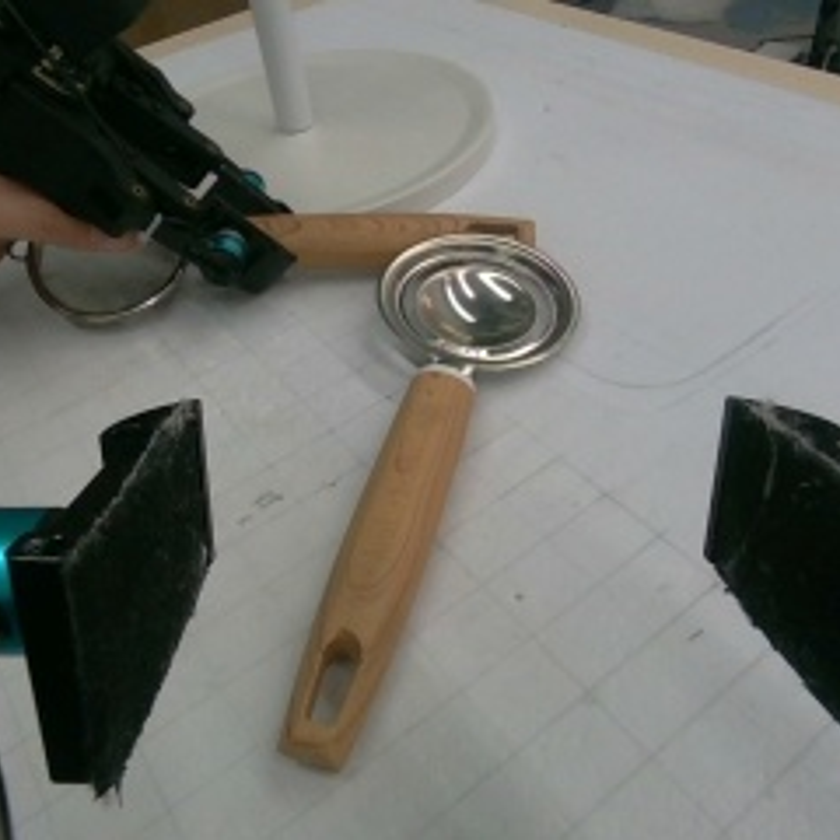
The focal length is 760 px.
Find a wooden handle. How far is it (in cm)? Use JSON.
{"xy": [404, 498], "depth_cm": 20.5}
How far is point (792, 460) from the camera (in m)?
0.09
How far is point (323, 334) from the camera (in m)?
0.29
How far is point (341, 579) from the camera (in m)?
0.19
